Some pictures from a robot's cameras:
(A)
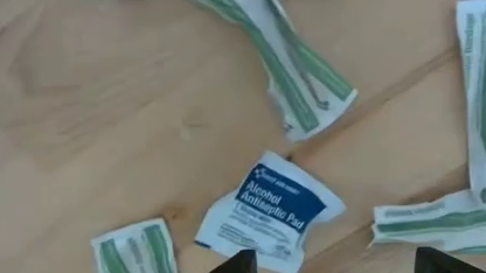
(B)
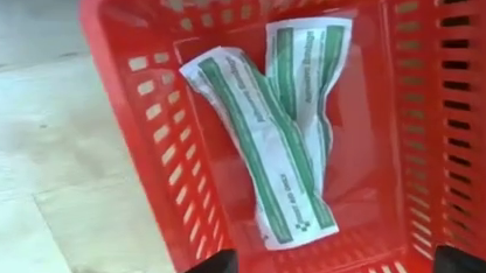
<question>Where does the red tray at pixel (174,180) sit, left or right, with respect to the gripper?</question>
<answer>My answer: left.</answer>
